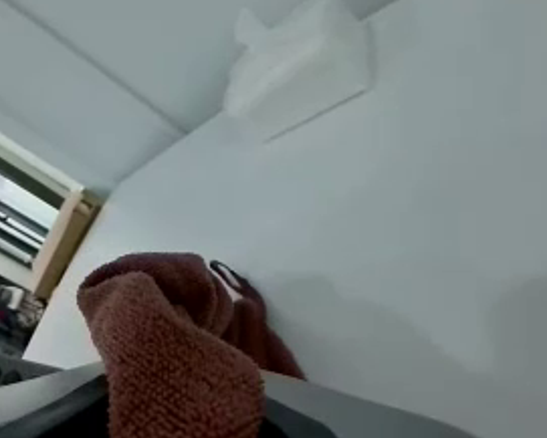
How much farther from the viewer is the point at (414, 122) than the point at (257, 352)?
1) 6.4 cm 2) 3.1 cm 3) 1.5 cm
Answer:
2)
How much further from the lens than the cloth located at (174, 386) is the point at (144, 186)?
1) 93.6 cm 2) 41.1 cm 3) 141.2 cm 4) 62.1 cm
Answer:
2)
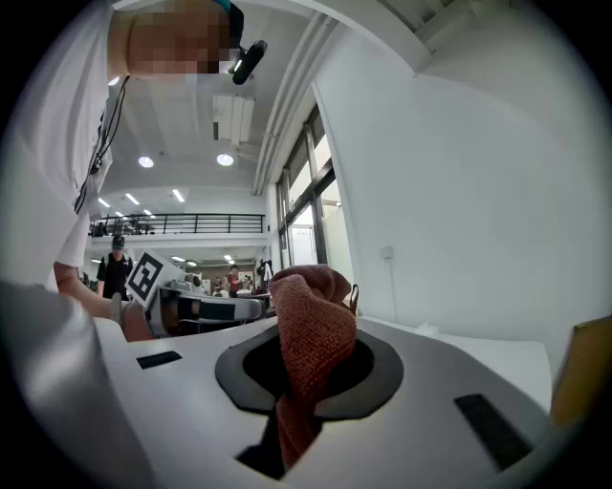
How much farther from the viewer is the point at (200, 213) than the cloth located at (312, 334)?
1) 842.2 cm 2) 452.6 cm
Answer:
2)
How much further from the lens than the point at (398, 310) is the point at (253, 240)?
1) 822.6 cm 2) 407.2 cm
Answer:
2)
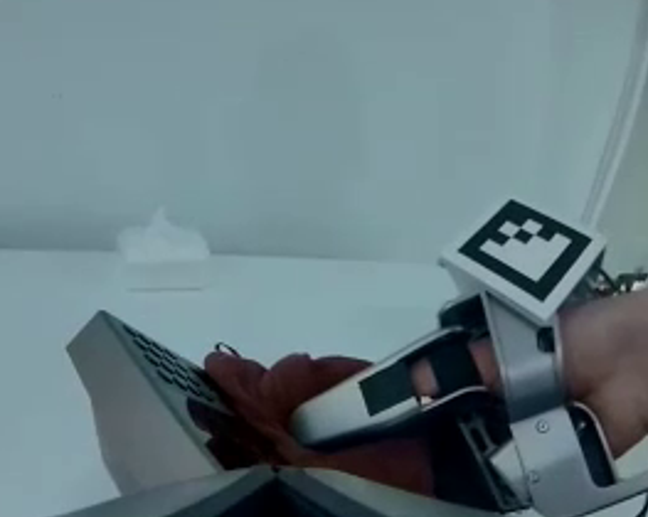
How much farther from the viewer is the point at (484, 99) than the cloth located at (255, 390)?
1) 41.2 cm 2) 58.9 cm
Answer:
2)
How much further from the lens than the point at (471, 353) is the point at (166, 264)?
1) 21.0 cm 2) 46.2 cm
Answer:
1)
